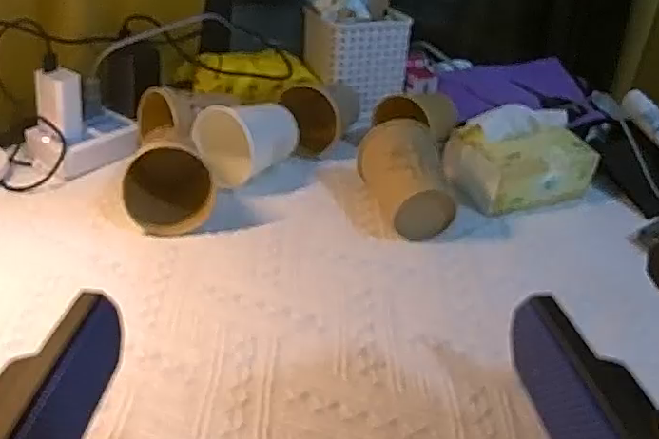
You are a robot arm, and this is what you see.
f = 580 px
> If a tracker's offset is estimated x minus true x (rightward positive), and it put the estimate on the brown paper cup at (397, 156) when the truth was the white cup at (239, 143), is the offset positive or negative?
positive
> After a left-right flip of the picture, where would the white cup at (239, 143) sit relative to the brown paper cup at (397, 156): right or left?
right
